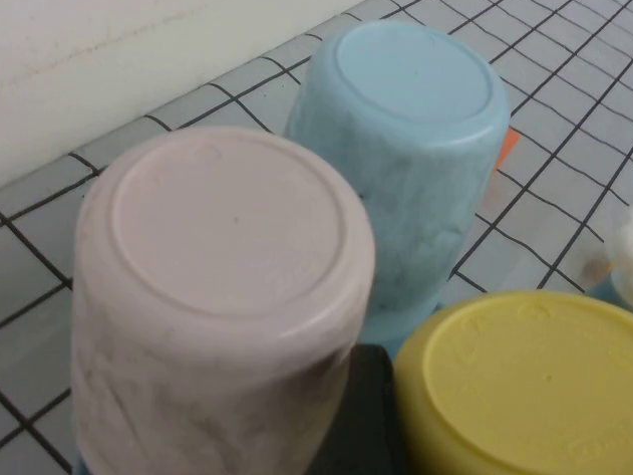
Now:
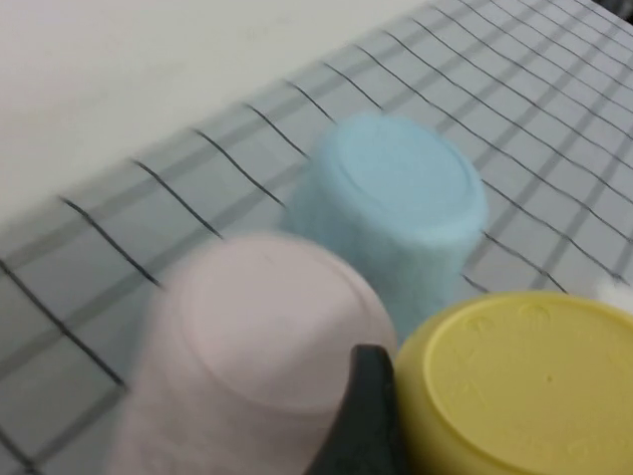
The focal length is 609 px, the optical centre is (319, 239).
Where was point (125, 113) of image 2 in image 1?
[134, 62]
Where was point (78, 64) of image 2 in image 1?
[81, 6]
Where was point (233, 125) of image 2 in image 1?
[249, 75]
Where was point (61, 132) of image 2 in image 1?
[67, 81]
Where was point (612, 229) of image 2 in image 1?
out of view
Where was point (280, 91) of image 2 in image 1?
[298, 40]
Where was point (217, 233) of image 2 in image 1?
hidden
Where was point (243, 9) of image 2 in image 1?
out of view
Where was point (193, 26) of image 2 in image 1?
out of view
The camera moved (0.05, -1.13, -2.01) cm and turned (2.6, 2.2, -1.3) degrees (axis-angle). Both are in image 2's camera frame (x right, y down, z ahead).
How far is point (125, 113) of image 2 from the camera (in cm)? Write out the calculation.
In image 1: (134, 62)
Lens distortion: small
Without the rotation = (134, 62) rotated by (-2.6, -2.2, 1.3) degrees = (114, 85)
Shift in y = 85 − 113 = -28 px
Pixels from centre = 85 − 239 = -154 px
Depth = (focal length × move down − pixels from centre × move ahead) ÷ shift = (609 × (-1.13) − (-154) × (-2.01)) ÷ (-28) = (-688.17 − 309.54) ÷ (-28) = -997.71 ÷ (-28) = 35.6 cm
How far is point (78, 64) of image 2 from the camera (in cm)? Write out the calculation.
In image 1: (81, 6)
Lens distortion: small
Without the rotation = (81, 6) rotated by (-2.6, -2.2, 1.3) degrees = (63, 28)
Shift in y = 28 − 64 = -36 px
Pixels from centre = 28 − 239 = -211 px
Depth = (focal length × move down − pixels from centre × move ahead) ÷ shift = (609 × (-1.13) − (-211) × (-2.01)) ÷ (-36) = (-688.17 − 424.11) ÷ (-36) = -1112.28 ÷ (-36) = 30.9 cm
